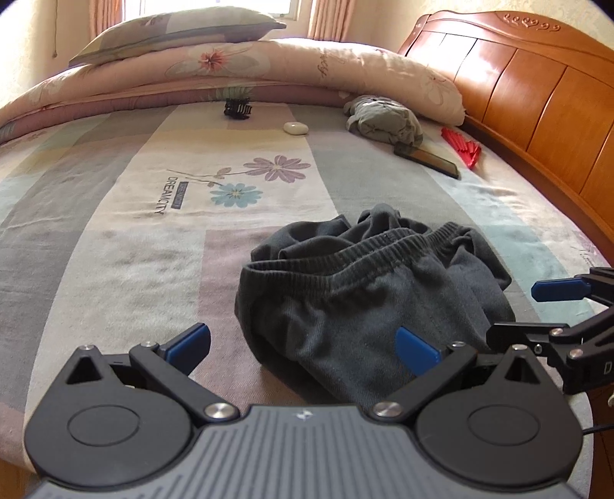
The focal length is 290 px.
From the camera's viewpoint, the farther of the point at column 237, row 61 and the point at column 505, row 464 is the point at column 237, row 61.
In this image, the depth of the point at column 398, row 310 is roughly 18.2 centimetres.
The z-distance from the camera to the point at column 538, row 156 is 65.6 centimetres.
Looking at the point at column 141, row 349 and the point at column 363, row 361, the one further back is the point at column 363, row 361.
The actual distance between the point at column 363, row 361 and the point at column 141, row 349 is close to 14.3 centimetres.
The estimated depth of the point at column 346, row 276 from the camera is 21.9 centimetres.
